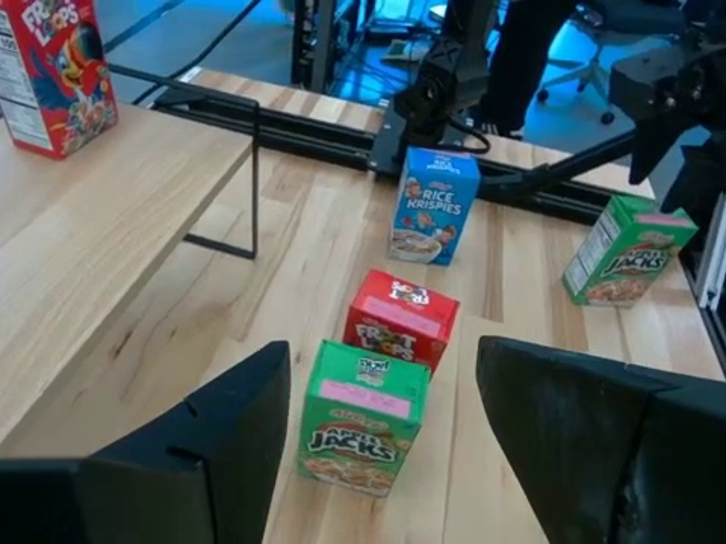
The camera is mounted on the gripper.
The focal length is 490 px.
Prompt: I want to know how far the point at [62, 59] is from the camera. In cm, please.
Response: 33.4 centimeters

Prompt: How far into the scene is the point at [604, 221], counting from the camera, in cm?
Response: 52.5 centimeters

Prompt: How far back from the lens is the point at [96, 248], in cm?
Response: 30.7 centimeters

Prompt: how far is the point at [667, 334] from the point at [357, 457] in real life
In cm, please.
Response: 41.1 centimeters

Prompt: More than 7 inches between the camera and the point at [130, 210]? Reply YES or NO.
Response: YES

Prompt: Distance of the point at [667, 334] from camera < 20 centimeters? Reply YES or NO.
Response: NO

